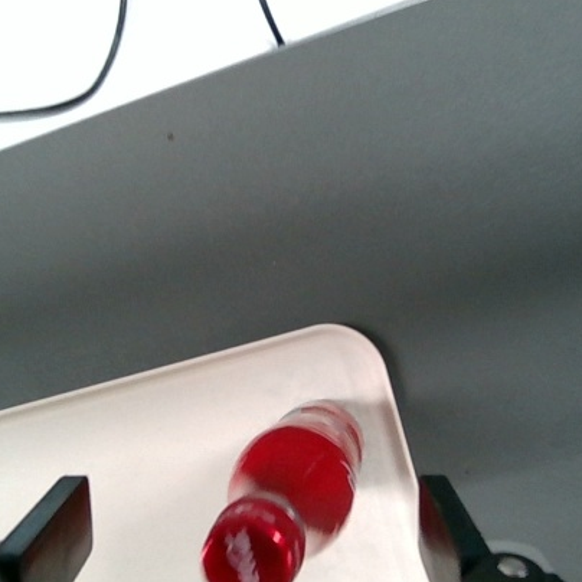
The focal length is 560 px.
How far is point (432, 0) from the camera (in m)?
0.341
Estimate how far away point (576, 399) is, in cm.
31.3
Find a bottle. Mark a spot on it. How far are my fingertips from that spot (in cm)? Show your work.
Where the fingertips would meet: pixel (248, 486), depth ~ 15.5 cm
Bottle: pixel (294, 476), depth ~ 19.9 cm
Ahead = object depth - fingertip depth = 19.9 - 15.5 = 4.4 cm
Right of the fingertips ~ 1.4 cm
Down from the fingertips ~ 1.1 cm
Straight-line distance = sqrt(ahead**2 + right**2 + down**2) = sqrt(4.4**2 + 1.4**2 + 1.1**2) = 4.7 cm
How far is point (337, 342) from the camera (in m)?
0.332
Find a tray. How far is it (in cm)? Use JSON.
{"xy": [156, 438], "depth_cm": 34.2}
